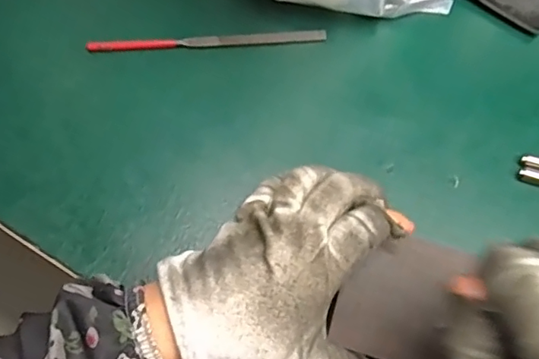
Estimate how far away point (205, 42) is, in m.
0.35
